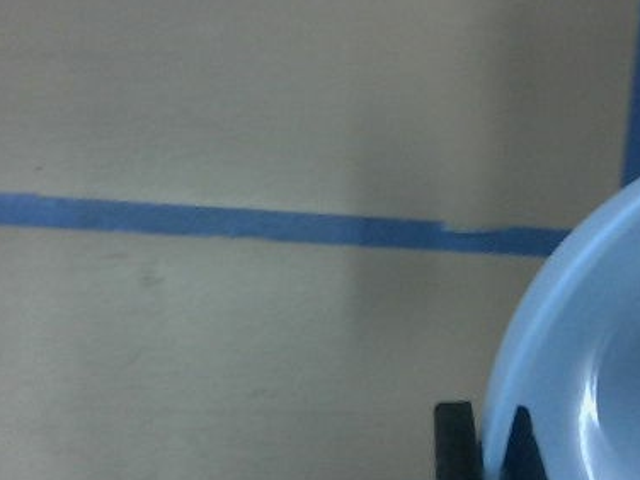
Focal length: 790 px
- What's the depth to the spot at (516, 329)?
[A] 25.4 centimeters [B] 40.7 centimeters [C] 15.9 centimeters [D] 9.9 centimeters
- C
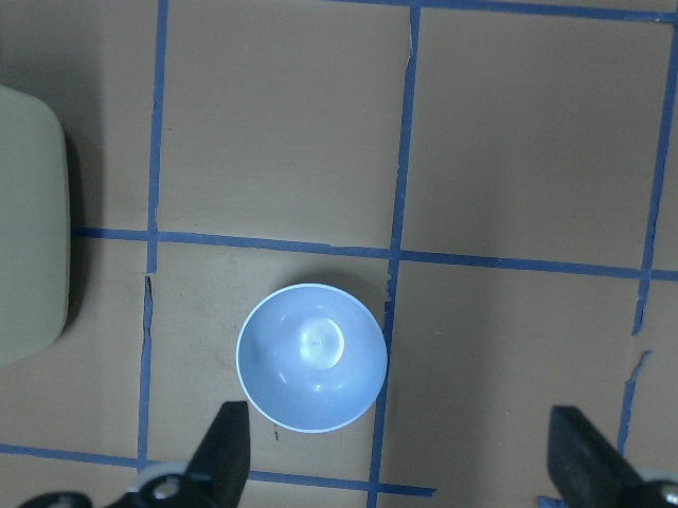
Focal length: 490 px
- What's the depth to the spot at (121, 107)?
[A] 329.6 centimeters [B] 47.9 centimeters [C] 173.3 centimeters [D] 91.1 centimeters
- B
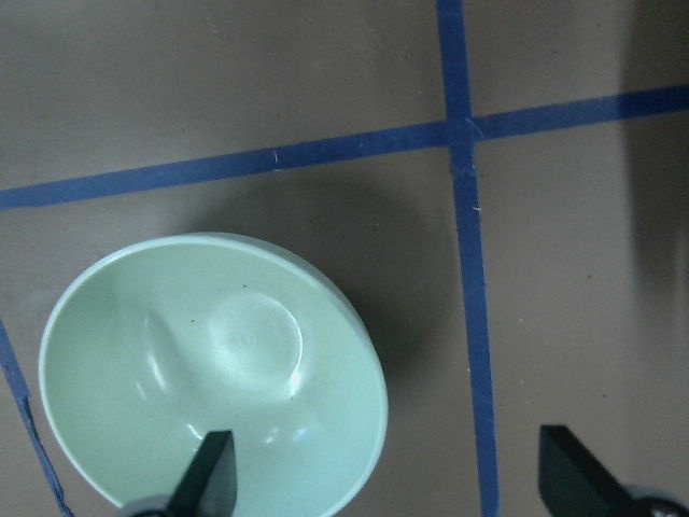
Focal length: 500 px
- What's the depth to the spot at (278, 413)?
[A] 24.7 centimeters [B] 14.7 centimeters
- A
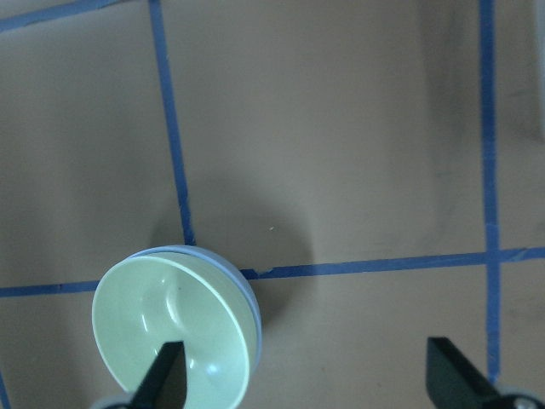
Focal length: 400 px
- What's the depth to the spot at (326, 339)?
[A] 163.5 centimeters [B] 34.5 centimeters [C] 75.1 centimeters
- B
